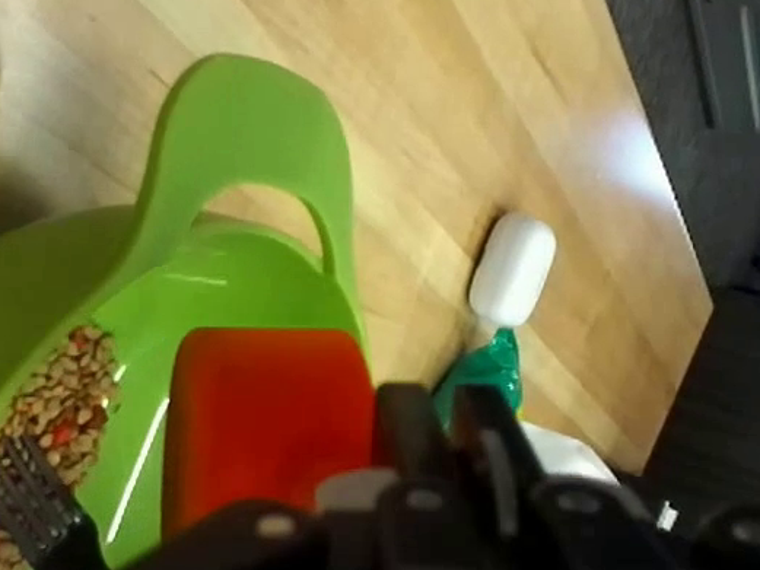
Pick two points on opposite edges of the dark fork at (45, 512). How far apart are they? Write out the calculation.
Real span: about 2.4 cm
Edges: (11, 538), (74, 491)
Span in pixels = sqrt((74 - 11)^2 + (538 - 491)^2) = 79 px
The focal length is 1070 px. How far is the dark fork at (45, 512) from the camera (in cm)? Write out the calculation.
Depth = focal length * real span / span in pixels = 1070 * 2.4 / 79 = 32.5 cm
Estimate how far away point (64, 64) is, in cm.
31.5
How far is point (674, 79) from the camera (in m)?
4.078
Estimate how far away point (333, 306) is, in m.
0.315
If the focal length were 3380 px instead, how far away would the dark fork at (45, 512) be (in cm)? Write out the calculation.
Depth = focal length * real span / span in pixels = 3380 * 2.4 / 79 = 102.7 cm
